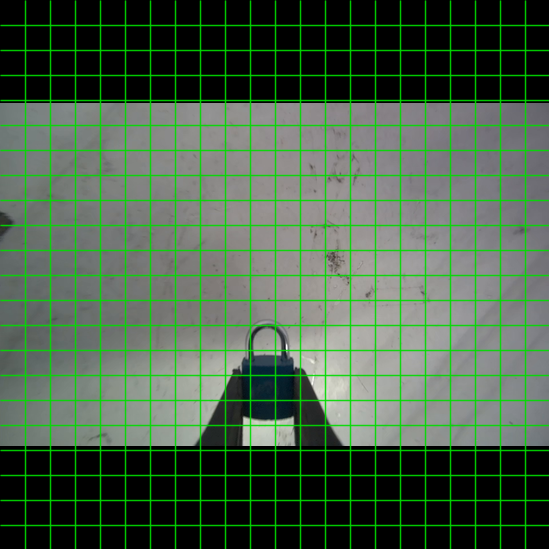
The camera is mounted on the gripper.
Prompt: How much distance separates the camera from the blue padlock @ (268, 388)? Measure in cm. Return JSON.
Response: {"result_cm": 8.1}

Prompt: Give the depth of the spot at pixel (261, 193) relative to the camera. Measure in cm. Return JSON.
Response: {"result_cm": 14.9}

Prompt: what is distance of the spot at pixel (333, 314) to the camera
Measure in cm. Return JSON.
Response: {"result_cm": 14.8}

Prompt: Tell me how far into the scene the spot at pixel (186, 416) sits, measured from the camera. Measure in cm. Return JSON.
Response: {"result_cm": 13.9}

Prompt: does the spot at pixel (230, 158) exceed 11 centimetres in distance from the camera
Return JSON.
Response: {"result": true}

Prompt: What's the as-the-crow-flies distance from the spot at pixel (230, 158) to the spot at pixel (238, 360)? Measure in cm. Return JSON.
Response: {"result_cm": 14.4}

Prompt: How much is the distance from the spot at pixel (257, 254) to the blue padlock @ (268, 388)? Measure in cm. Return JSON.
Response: {"result_cm": 8.8}

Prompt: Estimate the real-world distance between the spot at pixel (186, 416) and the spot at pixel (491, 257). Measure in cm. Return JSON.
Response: {"result_cm": 26.4}

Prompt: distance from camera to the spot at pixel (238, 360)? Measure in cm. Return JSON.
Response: {"result_cm": 14.3}

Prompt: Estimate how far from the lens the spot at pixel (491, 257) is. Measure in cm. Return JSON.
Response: {"result_cm": 15.6}

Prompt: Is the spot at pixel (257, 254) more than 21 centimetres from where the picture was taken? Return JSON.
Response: {"result": false}

